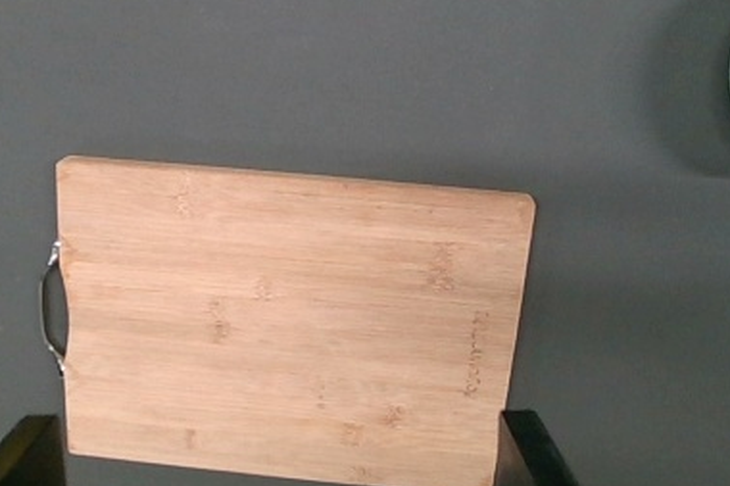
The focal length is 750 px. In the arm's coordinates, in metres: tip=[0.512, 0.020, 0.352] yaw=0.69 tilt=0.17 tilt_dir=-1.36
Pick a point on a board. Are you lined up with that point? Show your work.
Board: pixel (287, 315)
Going straight down, the gripper lands at: (356, 144)
Offset right in the picture ~ -0.051 m
Offset up in the picture ~ -0.123 m
Picture right, in the arm's axes = (cos(yaw), sin(yaw)) = (cos(0.69), sin(0.69)) = (0.771, 0.637)
Picture up, in the arm's axes = (-sin(yaw), cos(yaw)) = (-0.637, 0.771)
Move = offset right * picture right + offset up * picture up = -0.051 * (0.771, 0.637) + (-0.123) * (-0.637, 0.771) = (0.039, -0.127) m
Goal = tip + move = (0.512, 0.020) + (0.039, -0.127) = (0.551, -0.107) m
Length of the move = sqrt(0.039**2 + (-0.127)**2) = 0.133 m
Lined up (within 0.02 m)? 0.133 >= 0.02, so no
